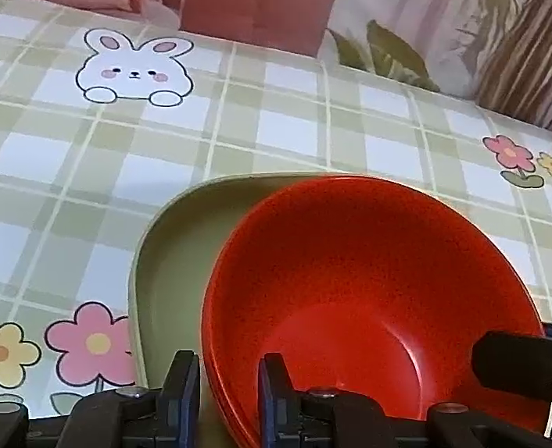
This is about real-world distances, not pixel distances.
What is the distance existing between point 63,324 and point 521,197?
0.920 feet

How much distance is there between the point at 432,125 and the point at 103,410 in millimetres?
332

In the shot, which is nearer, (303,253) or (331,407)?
(331,407)

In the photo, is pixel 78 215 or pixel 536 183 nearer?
pixel 78 215

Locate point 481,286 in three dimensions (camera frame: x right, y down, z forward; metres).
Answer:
(0.072, 0.022, 0.196)

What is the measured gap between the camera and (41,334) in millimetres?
213

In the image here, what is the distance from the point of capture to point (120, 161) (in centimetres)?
28.7

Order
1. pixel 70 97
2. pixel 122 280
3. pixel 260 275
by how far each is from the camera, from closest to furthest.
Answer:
pixel 260 275
pixel 122 280
pixel 70 97

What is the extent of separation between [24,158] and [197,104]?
0.107 metres

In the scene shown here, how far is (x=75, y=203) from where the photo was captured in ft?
0.857

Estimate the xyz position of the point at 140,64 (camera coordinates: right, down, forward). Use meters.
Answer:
(-0.083, -0.099, 0.348)

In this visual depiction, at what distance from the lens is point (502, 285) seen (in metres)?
0.192

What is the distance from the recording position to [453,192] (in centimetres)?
33.7

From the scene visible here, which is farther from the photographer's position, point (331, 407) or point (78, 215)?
point (78, 215)

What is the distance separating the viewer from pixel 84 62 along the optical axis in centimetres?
33.6

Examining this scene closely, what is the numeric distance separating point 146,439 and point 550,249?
29.9cm

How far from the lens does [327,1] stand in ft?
1.347

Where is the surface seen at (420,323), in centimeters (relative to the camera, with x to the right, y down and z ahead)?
(5.2, 3.6, 20.7)

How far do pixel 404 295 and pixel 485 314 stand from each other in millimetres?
30

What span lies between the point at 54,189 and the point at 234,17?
0.226 meters

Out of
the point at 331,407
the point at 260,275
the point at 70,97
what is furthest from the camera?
the point at 70,97

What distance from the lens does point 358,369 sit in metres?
0.200

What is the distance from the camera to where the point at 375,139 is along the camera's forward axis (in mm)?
352
